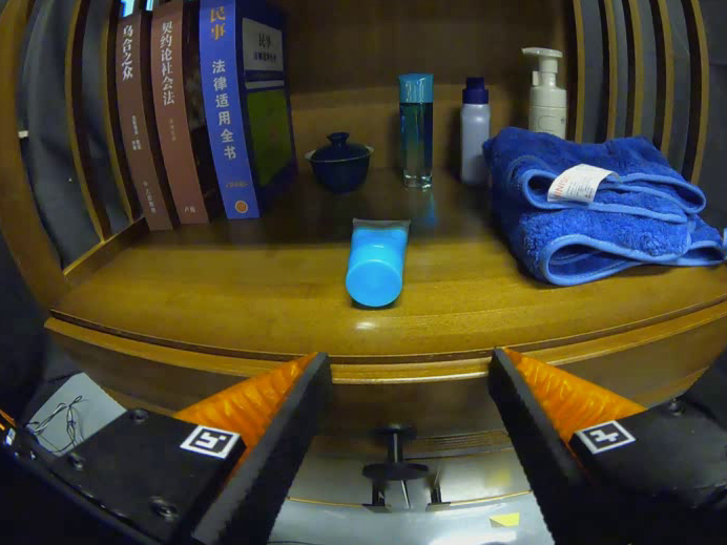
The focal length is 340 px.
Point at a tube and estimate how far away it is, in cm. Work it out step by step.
Pixel: (377, 261)
Endpoints: (348, 260), (403, 266)
Apparent size = √((403 - 348)² + (266 - 260)²) = 55 px
Actual size ≈ 2.8 cm
Distance from the camera = focal length · actual size / apparent size = 340 · 2.8 / 55 = 17.3 cm
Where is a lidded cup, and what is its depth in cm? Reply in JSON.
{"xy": [340, 162], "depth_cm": 33.7}
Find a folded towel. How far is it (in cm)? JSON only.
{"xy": [600, 222], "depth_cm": 17.8}
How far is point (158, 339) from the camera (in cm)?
14.3
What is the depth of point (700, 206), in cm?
18.8
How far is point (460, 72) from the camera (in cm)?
41.8
